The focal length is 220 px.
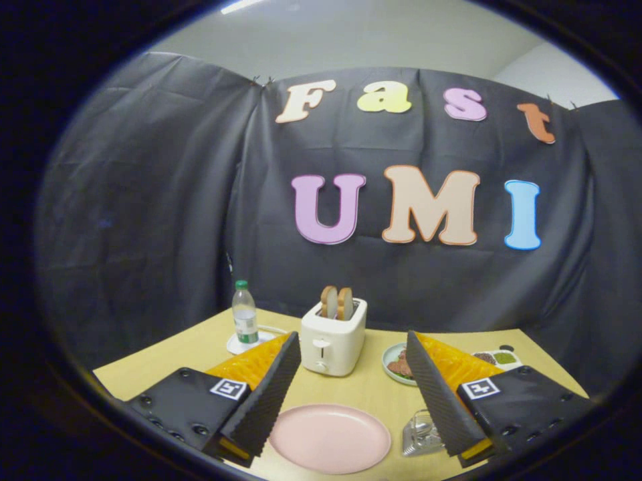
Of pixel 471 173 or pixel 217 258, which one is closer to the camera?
pixel 471 173

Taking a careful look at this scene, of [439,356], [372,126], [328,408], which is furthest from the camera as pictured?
[372,126]

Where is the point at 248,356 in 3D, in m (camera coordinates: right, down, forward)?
(-0.045, 0.073, 0.103)

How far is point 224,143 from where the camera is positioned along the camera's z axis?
921mm

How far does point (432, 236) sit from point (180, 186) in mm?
1074

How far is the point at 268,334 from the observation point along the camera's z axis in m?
0.620

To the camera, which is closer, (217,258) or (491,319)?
(491,319)

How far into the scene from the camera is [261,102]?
3.131ft

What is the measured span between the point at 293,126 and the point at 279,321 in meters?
0.943

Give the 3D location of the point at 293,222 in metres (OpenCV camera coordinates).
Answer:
(-0.113, -0.081, 0.876)

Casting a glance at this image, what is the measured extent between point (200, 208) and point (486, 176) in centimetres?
119.6

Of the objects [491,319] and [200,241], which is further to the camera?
[200,241]

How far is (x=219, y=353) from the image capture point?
1.602 ft

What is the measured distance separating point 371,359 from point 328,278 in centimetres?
39.4

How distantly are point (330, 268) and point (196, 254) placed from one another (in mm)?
626

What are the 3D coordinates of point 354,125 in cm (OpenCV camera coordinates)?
(11.3, -54.9, 78.3)

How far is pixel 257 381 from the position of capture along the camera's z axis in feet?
0.254

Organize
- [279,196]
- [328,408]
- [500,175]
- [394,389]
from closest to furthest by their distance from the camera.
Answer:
[328,408] < [394,389] < [500,175] < [279,196]

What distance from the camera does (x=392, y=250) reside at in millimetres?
736

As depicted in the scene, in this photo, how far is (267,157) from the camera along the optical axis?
3.072 feet

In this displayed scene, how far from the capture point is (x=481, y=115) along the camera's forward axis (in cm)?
58.2

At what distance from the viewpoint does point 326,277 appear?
2.718 ft

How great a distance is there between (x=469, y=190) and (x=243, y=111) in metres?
1.185
